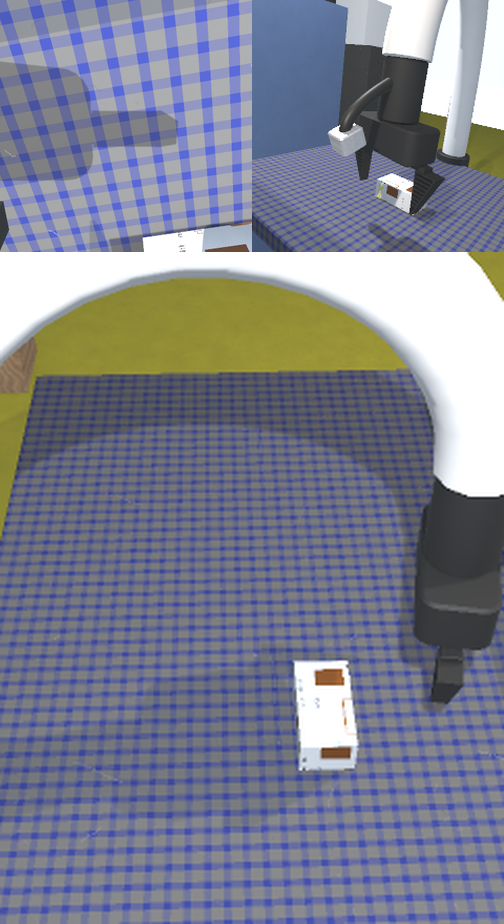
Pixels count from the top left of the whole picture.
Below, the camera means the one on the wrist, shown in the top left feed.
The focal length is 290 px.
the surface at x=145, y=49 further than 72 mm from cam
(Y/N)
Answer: Y.
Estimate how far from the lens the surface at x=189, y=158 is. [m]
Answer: Roughly 0.165 m.
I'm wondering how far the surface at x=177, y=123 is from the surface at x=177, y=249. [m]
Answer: Roughly 0.078 m.
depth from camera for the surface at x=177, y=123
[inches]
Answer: Roughly 6.1 in.
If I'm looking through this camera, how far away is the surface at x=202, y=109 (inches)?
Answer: Roughly 6.0 in.
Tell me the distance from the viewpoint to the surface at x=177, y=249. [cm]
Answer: Roughly 17.8 cm.
